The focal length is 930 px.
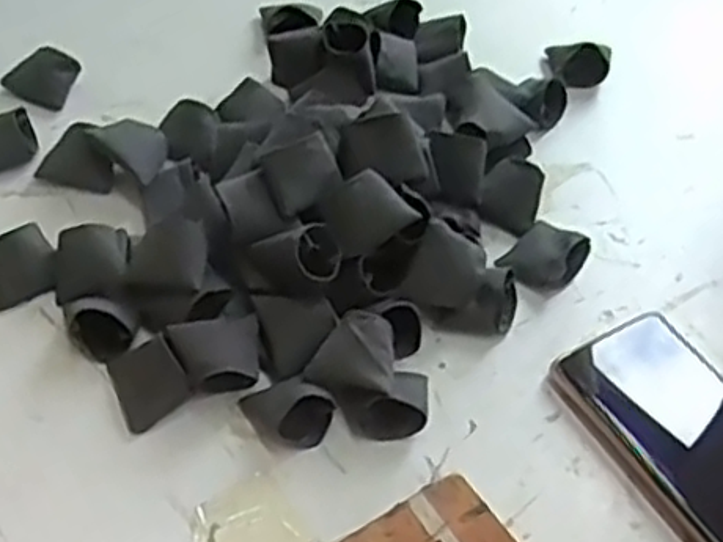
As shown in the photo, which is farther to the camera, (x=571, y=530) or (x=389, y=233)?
(x=389, y=233)

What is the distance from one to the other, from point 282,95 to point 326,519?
0.297 m

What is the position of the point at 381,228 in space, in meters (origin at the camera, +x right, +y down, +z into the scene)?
(0.010, -0.022, 0.484)

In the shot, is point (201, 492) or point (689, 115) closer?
point (201, 492)

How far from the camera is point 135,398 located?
44.6 cm

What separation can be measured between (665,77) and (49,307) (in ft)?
1.448

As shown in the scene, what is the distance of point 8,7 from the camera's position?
65.3 cm

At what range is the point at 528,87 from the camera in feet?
1.988

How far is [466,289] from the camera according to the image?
0.488 metres

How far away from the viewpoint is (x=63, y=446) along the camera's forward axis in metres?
0.438

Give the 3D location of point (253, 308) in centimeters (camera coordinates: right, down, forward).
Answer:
(-5.4, 1.9, 46.7)

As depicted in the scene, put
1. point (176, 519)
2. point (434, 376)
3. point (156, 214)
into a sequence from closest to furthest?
point (176, 519) < point (434, 376) < point (156, 214)

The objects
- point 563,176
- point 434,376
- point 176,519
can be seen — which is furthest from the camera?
point 563,176

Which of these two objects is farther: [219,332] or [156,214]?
[156,214]

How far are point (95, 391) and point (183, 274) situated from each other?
0.074 meters

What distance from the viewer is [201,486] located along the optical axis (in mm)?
430

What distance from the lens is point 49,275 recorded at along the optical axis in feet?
1.607

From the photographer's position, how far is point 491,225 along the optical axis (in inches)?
21.59

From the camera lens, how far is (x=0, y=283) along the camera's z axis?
48.5 centimetres

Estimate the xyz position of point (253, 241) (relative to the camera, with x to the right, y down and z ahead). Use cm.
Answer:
(-5.5, -1.5, 47.3)

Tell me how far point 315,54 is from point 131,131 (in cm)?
13.2

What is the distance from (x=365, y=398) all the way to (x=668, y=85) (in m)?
0.354

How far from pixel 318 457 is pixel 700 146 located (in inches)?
13.55
